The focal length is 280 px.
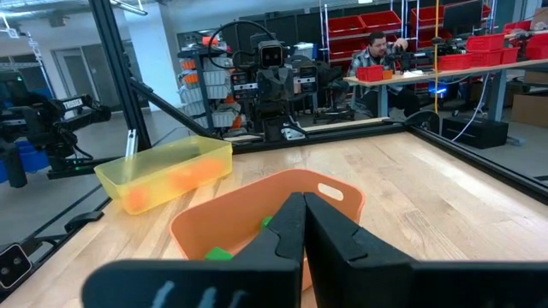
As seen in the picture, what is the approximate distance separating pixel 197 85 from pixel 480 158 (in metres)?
2.716

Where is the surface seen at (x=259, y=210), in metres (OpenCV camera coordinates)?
(-0.023, 0.080, 0.395)

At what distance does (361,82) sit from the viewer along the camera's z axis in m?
2.488

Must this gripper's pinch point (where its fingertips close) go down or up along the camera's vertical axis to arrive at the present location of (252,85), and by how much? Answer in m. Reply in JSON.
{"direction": "up", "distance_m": 0.164}

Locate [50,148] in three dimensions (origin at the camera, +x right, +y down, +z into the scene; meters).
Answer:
(-0.598, -0.018, 0.725)

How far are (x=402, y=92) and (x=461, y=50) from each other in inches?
25.41

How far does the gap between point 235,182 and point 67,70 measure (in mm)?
5263

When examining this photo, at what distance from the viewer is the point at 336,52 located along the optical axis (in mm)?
4387

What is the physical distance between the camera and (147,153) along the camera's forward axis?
0.663m

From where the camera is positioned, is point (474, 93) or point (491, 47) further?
point (474, 93)

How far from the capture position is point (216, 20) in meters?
4.550

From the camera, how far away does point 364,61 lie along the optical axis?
2692mm

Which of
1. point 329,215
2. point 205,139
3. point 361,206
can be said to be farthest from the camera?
point 205,139

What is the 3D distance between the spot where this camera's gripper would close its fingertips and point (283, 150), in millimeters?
630

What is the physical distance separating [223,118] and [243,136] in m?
2.142

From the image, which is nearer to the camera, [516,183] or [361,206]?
[361,206]

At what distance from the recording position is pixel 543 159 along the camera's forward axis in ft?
7.281

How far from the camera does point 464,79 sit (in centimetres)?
354.9

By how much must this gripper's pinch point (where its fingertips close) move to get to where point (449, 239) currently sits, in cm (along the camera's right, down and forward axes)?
(20.4, 8.6, 22.8)

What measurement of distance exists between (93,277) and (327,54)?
4724 mm

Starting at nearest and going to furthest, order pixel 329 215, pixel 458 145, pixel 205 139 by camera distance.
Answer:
pixel 329 215
pixel 458 145
pixel 205 139

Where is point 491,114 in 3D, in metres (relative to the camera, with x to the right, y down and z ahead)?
(2.215, -0.419, 2.799)

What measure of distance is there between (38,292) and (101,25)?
58.9 cm

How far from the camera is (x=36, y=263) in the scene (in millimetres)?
396

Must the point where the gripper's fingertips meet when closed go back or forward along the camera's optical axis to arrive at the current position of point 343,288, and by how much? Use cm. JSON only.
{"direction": "back", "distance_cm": 4.9}

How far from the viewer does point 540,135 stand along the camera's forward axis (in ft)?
8.785

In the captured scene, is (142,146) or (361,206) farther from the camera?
(142,146)
